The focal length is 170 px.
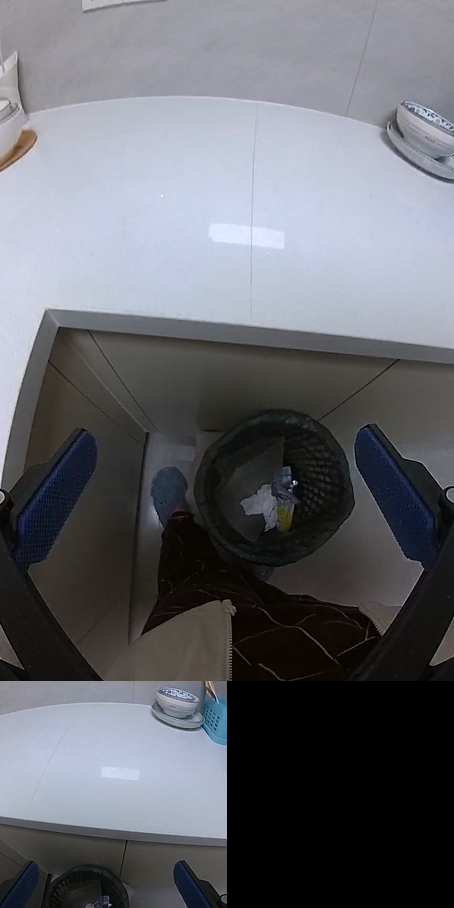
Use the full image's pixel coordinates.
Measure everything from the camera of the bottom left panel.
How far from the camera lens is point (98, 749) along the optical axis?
0.431 meters

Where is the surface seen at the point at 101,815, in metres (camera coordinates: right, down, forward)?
(-0.021, 0.038, 0.311)

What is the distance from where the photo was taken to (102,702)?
24.89 inches

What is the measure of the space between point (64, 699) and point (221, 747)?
618mm

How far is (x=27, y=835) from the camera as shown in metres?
0.427

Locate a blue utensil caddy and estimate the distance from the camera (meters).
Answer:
(219, 717), 0.424 meters

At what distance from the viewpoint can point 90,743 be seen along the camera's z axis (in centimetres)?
44.8

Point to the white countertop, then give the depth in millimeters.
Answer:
[103, 751], 424 millimeters

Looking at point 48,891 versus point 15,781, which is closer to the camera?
point 15,781

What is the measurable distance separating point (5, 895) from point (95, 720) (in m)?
0.556

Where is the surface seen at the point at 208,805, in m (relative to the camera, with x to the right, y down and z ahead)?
(0.202, 0.019, 0.325)

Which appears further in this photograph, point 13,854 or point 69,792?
point 13,854

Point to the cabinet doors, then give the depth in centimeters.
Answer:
(75, 846), 43.3 centimeters

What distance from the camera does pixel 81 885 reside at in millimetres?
576

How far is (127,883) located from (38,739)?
2.461 ft

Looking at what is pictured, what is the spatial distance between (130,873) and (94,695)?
71.5 cm

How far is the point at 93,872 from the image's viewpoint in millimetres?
550

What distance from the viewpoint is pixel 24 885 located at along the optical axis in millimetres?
79

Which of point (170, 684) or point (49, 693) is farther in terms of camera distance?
point (49, 693)

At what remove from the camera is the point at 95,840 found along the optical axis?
38.7cm
